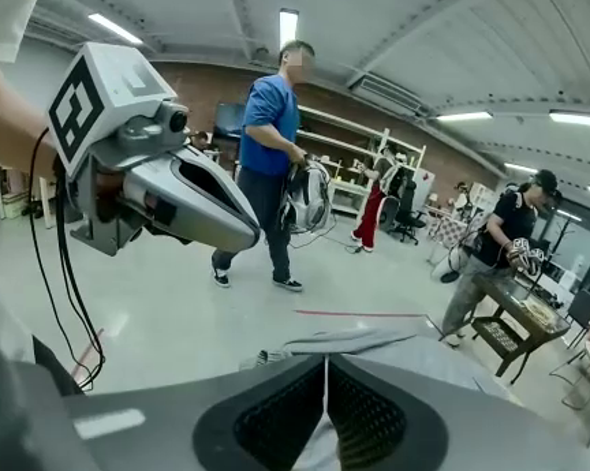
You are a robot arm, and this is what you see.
What's the depth to point (161,157), in meters? Return JSON.

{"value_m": 0.17}

depth check: point (198,291) vs point (380,79), which is farther
Return JSON.

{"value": "point (380,79)"}

is the camera less than 0.85 metres away from point (220,329)
Return JSON.

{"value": false}

Tell me the distance from the camera to point (180,296). Give it in meters. Return JSON.

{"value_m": 1.35}

Estimate the distance between the camera and point (156,210). Give it in meters. Return JSON.

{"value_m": 0.14}

